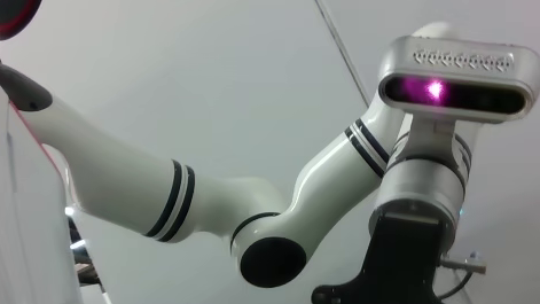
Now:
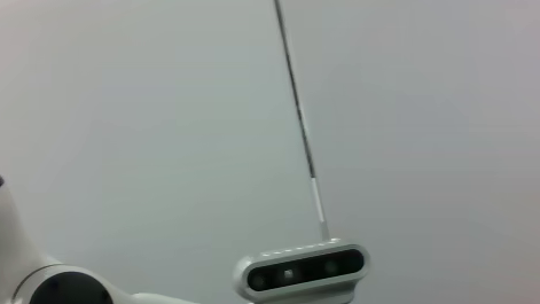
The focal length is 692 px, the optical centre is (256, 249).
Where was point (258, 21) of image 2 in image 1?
[324, 46]
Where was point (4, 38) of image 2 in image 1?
[112, 118]
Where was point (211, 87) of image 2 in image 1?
[297, 113]
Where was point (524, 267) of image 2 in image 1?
out of view
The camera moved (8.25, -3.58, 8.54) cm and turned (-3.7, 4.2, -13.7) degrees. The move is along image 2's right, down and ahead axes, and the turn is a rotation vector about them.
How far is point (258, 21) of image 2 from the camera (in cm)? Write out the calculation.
Same point in image 1: (324, 46)
Lens distortion: small
Without the rotation = (324, 46) rotated by (3.7, -4.2, 13.7) degrees = (326, 15)
Disparity in x = 326 − 258 = 68 px
Pixels from centre = 326 − 256 = 70 px
Depth = (focal length × move right − pixels from centre × move ahead) / disparity = (692 × 8.25 − 70 × 8.54) / 68 = (5709 − 597.8) / 68 = 5111.2 / 68 = 75.2 cm
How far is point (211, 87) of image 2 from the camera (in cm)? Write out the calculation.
Same point in image 1: (297, 113)
Lens distortion: small
Without the rotation = (297, 113) rotated by (3.7, -4.2, 13.7) degrees = (284, 75)
Disparity in x = 284 − 211 = 73 px
Pixels from centre = 284 − 256 = 28 px
Depth = (focal length × move right − pixels from centre × move ahead) / disparity = (692 × 8.25 − 28 × 8.54) / 73 = (5709 − 239.12) / 73 = 5469.88 / 73 = 74.9 cm
